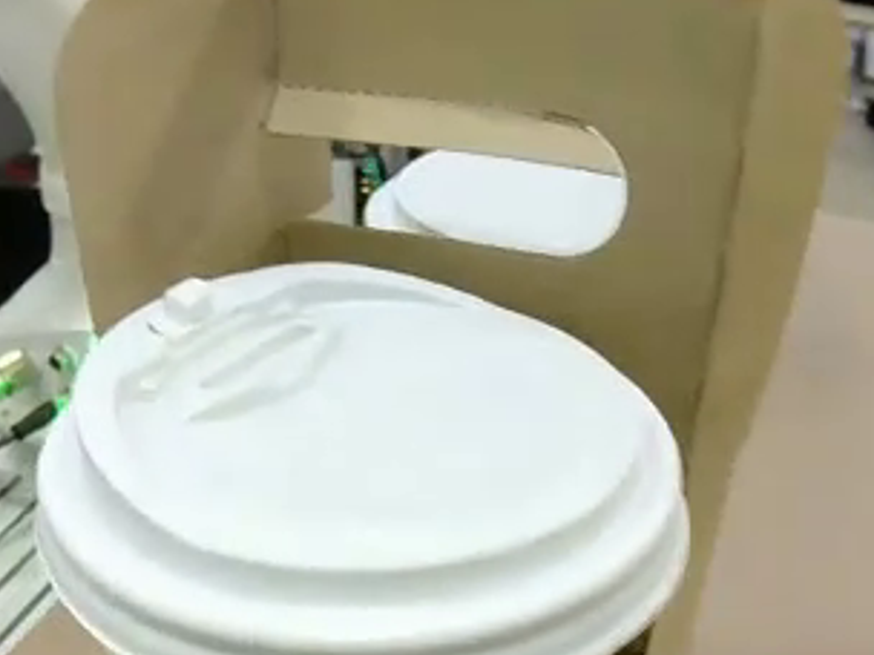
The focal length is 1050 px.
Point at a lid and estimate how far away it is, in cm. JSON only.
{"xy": [343, 492], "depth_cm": 10.9}
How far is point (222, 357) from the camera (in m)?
0.135
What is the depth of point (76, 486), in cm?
11.8
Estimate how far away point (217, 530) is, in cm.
10.5
